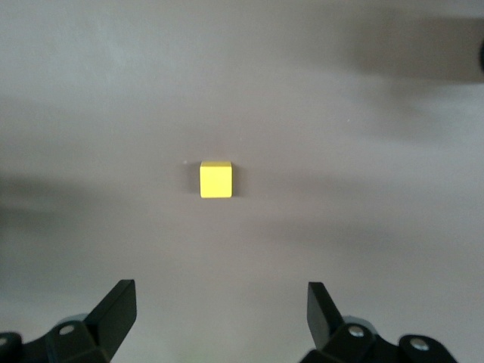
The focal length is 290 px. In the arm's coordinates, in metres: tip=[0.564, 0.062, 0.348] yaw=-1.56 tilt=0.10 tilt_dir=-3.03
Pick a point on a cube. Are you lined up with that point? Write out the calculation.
Cube: at (215, 181)
Going straight down, the gripper lands at: (233, 173)
Error right in the picture ≈ -0.027 m
Error up in the picture ≈ -0.004 m
Picture right, in the arm's axes = (cos(yaw), sin(yaw)) = (cos(-1.56), sin(-1.56)) = (0.011, -1.000)
Picture up, in the arm's axes = (-sin(yaw), cos(yaw)) = (1.000, 0.011)
Move = error right × picture right + error up × picture up = -0.027 × (0.011, -1.000) + (-0.004) × (1.000, 0.011) = (-0.004, 0.027) m
New position = tip + move = (0.564, 0.062) + (-0.004, 0.027) = (0.560, 0.089) m
Length of the move = √((-0.004)² + 0.027²) = 0.027 m
Lined up (within 0.02 m)? 0.027 ≥ 0.02, so no
